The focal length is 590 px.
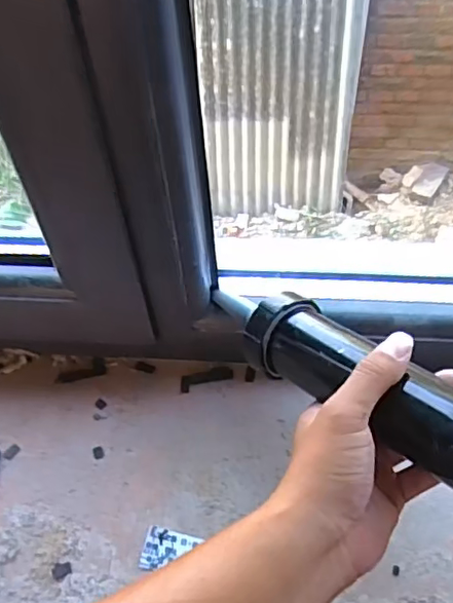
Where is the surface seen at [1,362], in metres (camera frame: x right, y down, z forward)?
(-0.209, 0.056, 0.552)

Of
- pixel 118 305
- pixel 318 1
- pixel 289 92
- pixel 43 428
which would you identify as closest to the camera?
pixel 118 305

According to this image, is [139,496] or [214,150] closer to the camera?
[139,496]

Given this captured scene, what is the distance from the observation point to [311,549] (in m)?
0.308

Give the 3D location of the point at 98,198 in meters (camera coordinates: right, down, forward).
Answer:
(-0.084, -0.067, 0.390)

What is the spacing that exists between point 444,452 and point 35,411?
13.85 inches

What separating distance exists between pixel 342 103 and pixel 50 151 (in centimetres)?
252.5

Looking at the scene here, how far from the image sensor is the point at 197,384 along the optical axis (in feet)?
1.726

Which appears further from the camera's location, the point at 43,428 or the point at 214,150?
the point at 214,150

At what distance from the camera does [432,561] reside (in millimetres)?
423

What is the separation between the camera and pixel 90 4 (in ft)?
0.966

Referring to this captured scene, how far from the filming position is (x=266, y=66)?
102.29 inches

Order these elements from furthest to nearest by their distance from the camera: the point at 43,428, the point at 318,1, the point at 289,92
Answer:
the point at 289,92, the point at 318,1, the point at 43,428

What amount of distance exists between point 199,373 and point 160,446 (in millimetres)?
75

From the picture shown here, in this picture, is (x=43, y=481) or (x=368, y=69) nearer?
(x=43, y=481)

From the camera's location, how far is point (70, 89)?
32.7 cm

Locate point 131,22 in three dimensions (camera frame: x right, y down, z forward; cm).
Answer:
(-4.8, -14.2, 30.3)

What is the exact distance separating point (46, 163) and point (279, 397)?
268 mm

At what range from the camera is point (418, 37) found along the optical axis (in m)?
2.581

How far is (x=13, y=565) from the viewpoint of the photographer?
443 mm

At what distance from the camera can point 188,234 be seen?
0.421m

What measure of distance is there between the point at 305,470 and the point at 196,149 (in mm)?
213

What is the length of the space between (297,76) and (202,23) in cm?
46.3
